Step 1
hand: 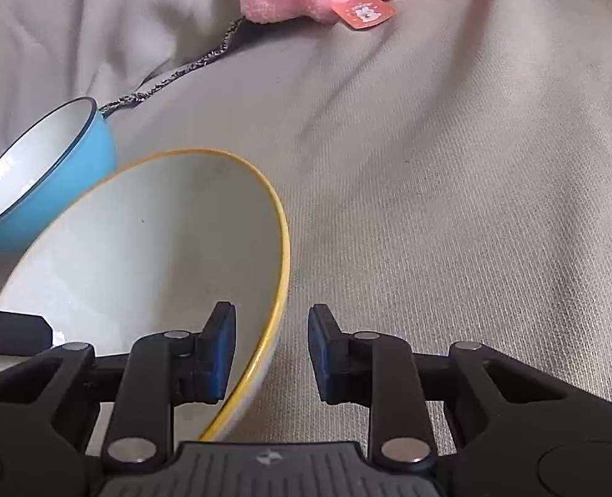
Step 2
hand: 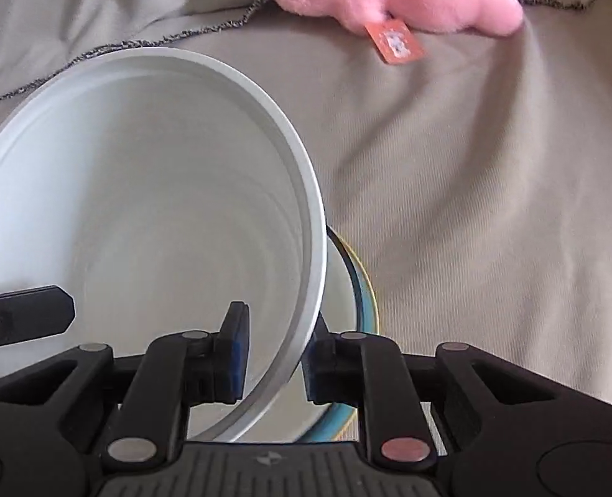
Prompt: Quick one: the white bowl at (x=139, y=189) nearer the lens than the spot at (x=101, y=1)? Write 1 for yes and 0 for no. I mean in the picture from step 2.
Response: 1

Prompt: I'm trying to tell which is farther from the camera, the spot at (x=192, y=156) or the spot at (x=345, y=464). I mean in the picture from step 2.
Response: The spot at (x=192, y=156).

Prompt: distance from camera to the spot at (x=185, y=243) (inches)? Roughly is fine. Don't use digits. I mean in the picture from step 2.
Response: Seven inches.

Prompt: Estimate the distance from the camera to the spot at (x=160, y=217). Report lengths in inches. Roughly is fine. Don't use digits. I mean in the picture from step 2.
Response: Seven inches.

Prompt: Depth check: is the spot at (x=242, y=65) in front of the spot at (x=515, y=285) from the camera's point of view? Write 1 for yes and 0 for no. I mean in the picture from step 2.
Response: 0

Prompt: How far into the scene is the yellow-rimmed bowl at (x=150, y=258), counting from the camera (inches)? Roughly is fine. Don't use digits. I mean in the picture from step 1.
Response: Seven inches.

